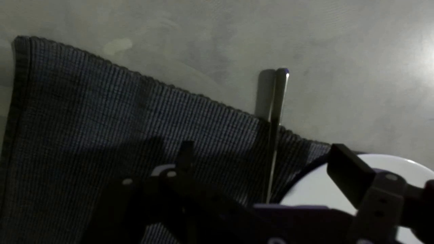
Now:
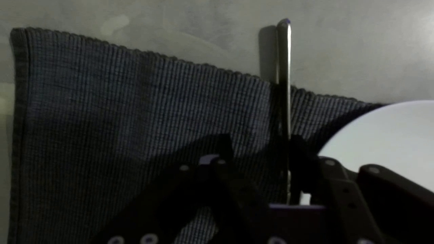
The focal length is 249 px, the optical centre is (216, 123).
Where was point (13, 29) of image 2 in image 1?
[17, 36]
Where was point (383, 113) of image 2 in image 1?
hidden
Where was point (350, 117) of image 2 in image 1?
[324, 160]
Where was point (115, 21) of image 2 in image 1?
[119, 42]
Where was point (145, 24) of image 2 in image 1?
[148, 49]
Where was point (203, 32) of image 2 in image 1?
[202, 65]
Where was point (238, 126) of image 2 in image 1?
[223, 155]
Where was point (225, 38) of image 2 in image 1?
[222, 74]
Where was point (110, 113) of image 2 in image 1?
[104, 127]
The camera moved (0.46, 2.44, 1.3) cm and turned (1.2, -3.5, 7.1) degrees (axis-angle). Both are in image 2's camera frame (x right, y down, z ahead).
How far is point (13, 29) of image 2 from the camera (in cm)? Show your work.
In image 1: (17, 36)
Lens distortion: small
Without the rotation = (17, 36) rotated by (-1.2, 3.5, -7.1) degrees = (34, 69)
Parallax in y = 69 - 29 = 40 px
Pixels from centre = 69 - 123 = -54 px
Depth = (focal length * move down - pixels from centre * move ahead) / parallax = (249 * 2.44 - (-54) * 1.3) / 40 = (607.56 - (-70.2)) / 40 = 677.76 / 40 = 16.9 cm
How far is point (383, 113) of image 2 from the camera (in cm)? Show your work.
In image 1: hidden, so can't triangulate
Depth by eye ~ 15.2 cm
